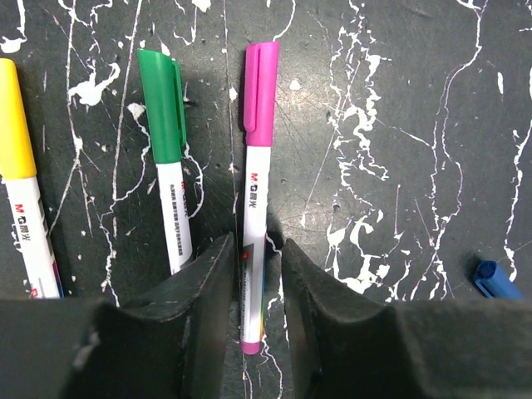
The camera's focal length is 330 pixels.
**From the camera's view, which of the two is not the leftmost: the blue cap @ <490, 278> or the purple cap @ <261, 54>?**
the blue cap

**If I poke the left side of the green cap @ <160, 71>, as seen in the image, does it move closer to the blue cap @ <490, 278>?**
yes

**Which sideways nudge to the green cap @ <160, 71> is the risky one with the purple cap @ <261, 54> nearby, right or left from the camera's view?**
right

